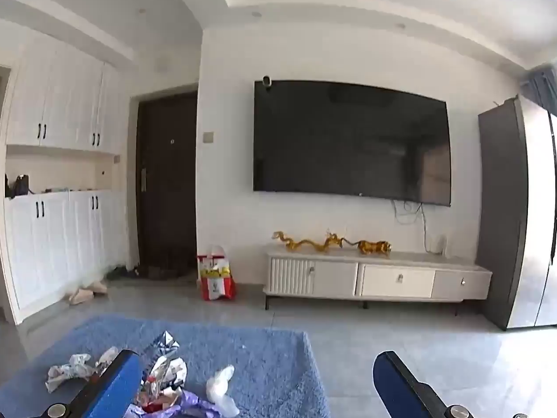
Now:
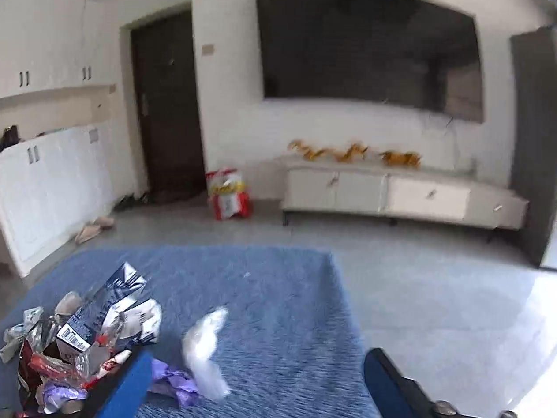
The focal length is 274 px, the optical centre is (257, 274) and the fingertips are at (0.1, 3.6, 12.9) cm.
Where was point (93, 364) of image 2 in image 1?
[149, 395]
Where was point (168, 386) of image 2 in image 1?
[199, 409]
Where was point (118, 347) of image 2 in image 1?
[163, 385]
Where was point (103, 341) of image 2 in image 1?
[153, 381]
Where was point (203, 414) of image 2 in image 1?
out of view
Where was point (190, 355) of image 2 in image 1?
[212, 392]
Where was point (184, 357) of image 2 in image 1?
[208, 394]
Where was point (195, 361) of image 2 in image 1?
[216, 396]
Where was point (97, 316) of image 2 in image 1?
[148, 364]
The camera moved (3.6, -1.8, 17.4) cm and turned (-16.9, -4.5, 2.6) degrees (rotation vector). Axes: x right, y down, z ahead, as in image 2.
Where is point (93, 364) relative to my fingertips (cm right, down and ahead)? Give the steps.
Same point in image 1: (149, 395)
Lens distortion: too large to triangulate
Depth ≈ 21.9 cm
Right of the camera ≈ -15.8 cm
Down from the camera ≈ 8.8 cm
From the fingertips = (right, down, depth) - fingertips = (-15.8, 8.8, 21.9) - (0.1, 3.6, 12.9) = (-15.9, 5.2, 9.0) cm
Between the fingers? no
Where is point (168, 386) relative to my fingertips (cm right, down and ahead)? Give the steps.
Same point in image 1: (199, 409)
Lens distortion: too large to triangulate
Depth ≈ 23.8 cm
Right of the camera ≈ -8.6 cm
Down from the camera ≈ 10.8 cm
From the fingertips = (right, down, depth) - fingertips = (-8.6, 10.8, 23.8) - (0.1, 3.6, 12.9) = (-8.7, 7.2, 10.9) cm
Between the fingers? no
